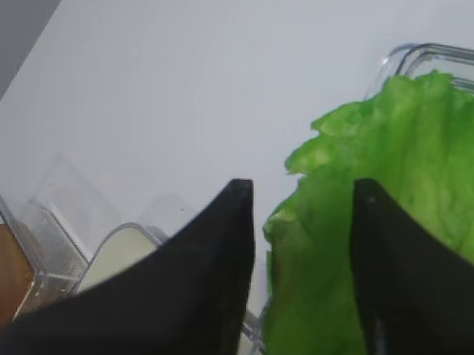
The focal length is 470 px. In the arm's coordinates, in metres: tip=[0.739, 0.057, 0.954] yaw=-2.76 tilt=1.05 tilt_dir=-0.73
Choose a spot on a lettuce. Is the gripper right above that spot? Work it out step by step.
Lettuce: at (455, 217)
Where the gripper would land: (321, 221)
Error right in the picture ≈ 0.022 m
Error up in the picture ≈ 0.009 m
Picture right, in the arm's axes = (cos(yaw), sin(yaw)) = (cos(-2.76), sin(-2.76)) = (-0.928, -0.372)
Picture up, in the arm's axes = (-sin(yaw), cos(yaw)) = (0.372, -0.928)
Move = error right · picture right + error up · picture up = 0.022 · (-0.928, -0.372) + 0.009 · (0.372, -0.928) = (-0.017, -0.017) m
Target = tip + move = (0.739, 0.057) + (-0.017, -0.017) = (0.722, 0.040) m
Distance to move = √((-0.017)² + (-0.017)²) = 0.024 m
Lined up (within 0.02 m)? 0.024 ≥ 0.02, so no
